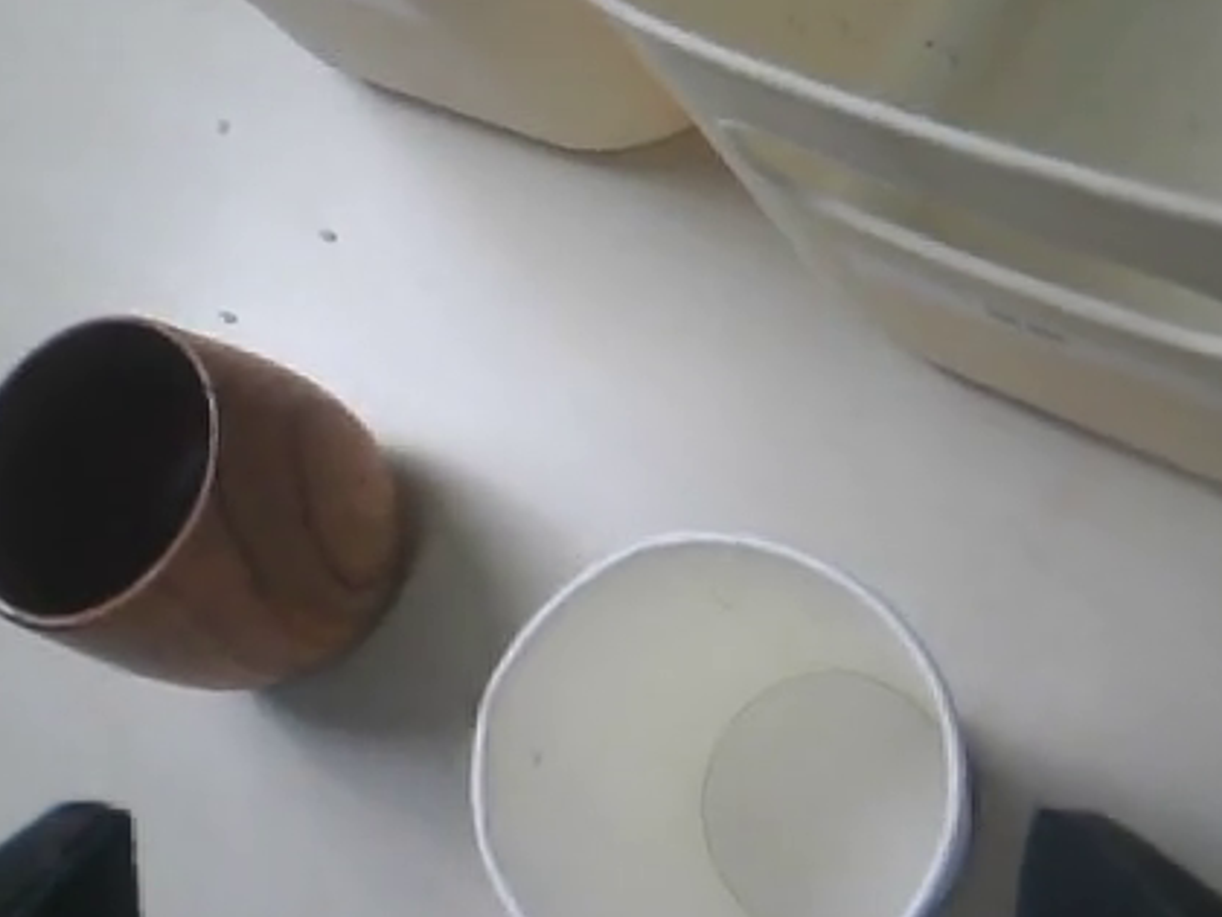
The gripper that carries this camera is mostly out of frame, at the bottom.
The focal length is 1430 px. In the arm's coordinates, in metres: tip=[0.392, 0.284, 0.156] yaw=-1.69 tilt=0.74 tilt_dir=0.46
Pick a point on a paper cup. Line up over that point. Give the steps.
Paper cup: at (723, 787)
Going straight down, the gripper lands at: (977, 900)
Gap right in the image ≈ -0.050 m
Gap up in the image ≈ 0.021 m
Image right, in the arm's axes = (cos(yaw), sin(yaw)) = (cos(-1.69), sin(-1.69)) = (-0.119, -0.993)
Image up, in the arm's axes = (-sin(yaw), cos(yaw)) = (0.993, -0.119)
Move = gap right × image right + gap up × image up = -0.050 × (-0.119, -0.993) + 0.021 × (0.993, -0.119) = (0.027, 0.047) m
New position = tip + move = (0.392, 0.284) + (0.027, 0.047) = (0.419, 0.331) m
Distance to move = √(0.027² + 0.047²) = 0.054 m
Lined up to begin with (within 0.02 m)? 0.054 ≥ 0.02, so no
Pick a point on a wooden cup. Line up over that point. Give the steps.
Wooden cup: at (103, 548)
Going straight down, the gripper lands at: (977, 900)
Gap right in the image ≈ -0.186 m
Gap up in the image ≈ 0.074 m
Image right, in the arm's axes = (cos(yaw), sin(yaw)) = (cos(-1.69), sin(-1.69)) = (-0.119, -0.993)
Image up, in the arm's axes = (-sin(yaw), cos(yaw)) = (0.993, -0.119)
Move = gap right × image right + gap up × image up = -0.186 × (-0.119, -0.993) + 0.074 × (0.993, -0.119) = (0.096, 0.176) m
New position = tip + move = (0.392, 0.284) + (0.096, 0.176) = (0.488, 0.460) m
Distance to move = √(0.096² + 0.176²) = 0.200 m
Lined up to begin with (within 0.02 m)? 0.200 ≥ 0.02, so no
